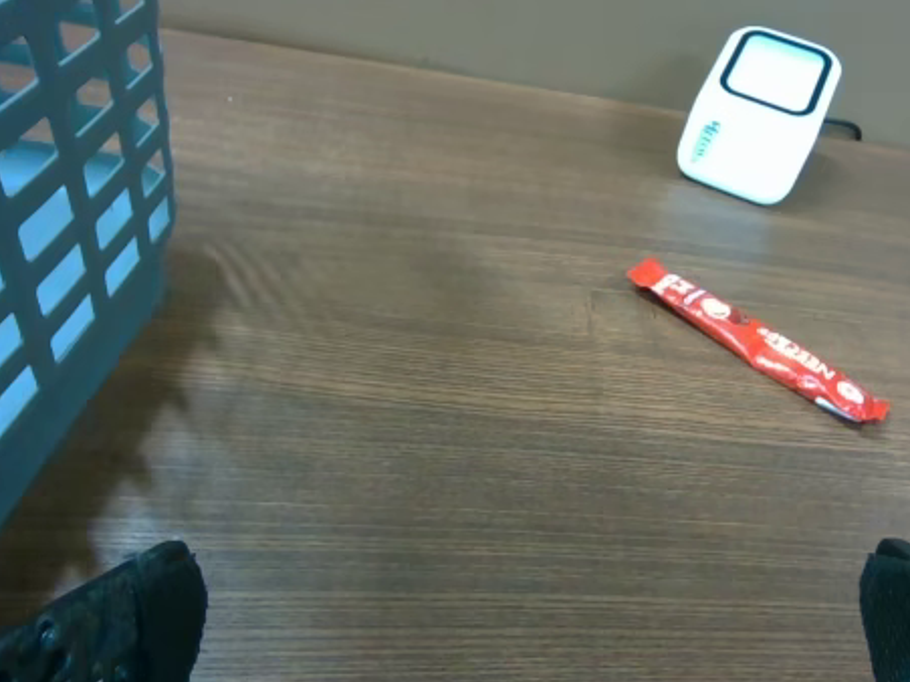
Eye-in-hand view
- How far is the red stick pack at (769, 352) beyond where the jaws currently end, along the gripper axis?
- Close to 24.9cm.
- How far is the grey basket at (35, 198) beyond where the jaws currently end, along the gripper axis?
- Close to 12.0cm.
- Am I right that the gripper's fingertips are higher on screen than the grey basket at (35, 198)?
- No.
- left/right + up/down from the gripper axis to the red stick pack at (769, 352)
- Move the gripper 12.4cm right and 8.8cm down.
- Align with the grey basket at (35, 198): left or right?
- Left, as far as I can tell.
